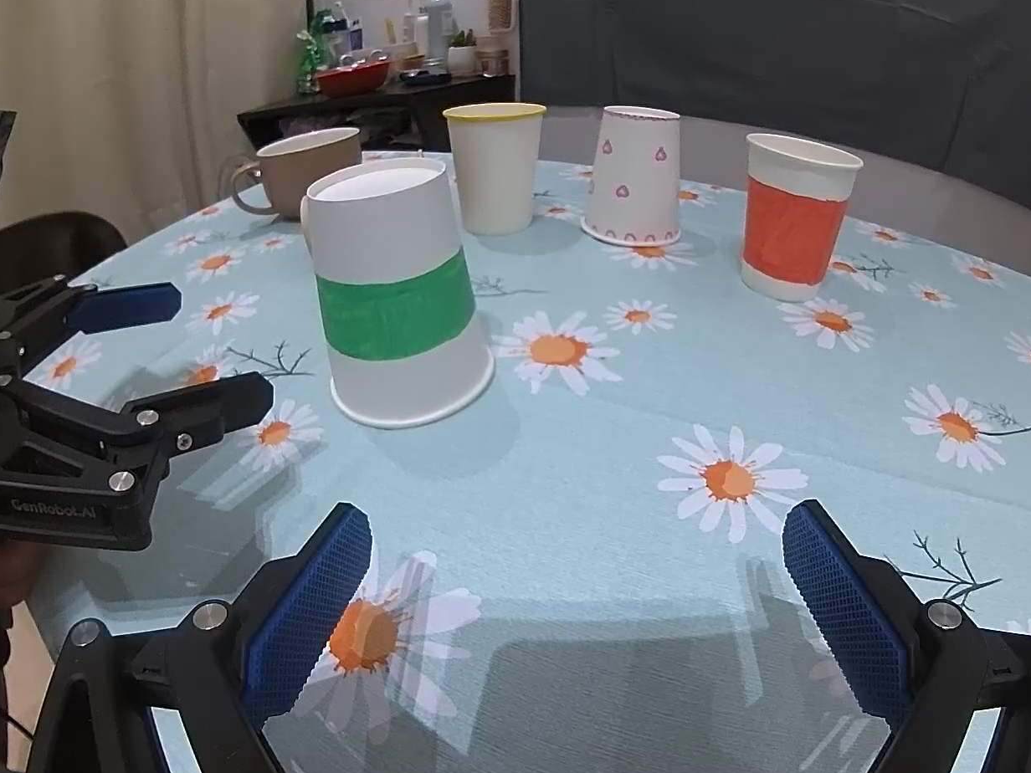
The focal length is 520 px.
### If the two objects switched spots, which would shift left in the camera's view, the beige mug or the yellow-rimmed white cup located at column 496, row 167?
the yellow-rimmed white cup

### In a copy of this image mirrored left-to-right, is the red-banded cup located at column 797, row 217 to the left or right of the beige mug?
left

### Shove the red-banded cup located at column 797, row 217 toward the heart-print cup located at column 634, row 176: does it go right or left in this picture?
left

